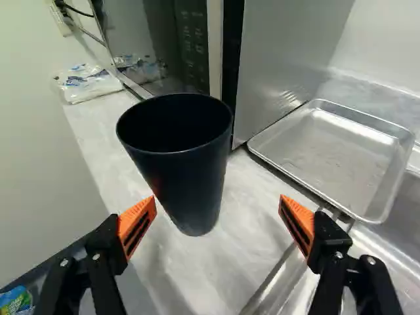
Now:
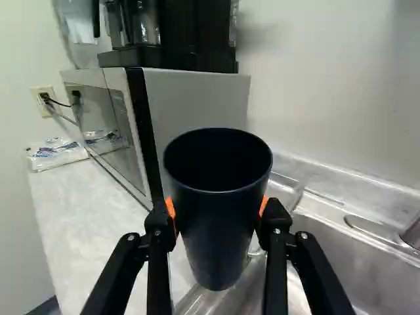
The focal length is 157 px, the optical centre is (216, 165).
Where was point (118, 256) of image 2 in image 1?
on the gripper
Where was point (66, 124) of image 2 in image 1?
[91, 44]
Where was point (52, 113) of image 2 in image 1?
[72, 28]
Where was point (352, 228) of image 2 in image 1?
out of view
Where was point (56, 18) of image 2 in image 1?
out of view
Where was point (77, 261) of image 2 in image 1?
hidden
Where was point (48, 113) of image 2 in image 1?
[68, 29]
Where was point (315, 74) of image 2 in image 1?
out of view
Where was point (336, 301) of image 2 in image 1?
on the gripper
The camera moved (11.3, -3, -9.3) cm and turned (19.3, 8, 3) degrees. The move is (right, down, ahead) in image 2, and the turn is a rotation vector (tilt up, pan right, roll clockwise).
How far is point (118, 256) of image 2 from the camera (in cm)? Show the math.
In image 1: it moves with the camera, so can't triangulate
Depth ≈ 10.5 cm
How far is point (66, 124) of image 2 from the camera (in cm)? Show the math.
In image 1: (91, 44)
Lens distortion: too large to triangulate
Depth ≈ 67.3 cm
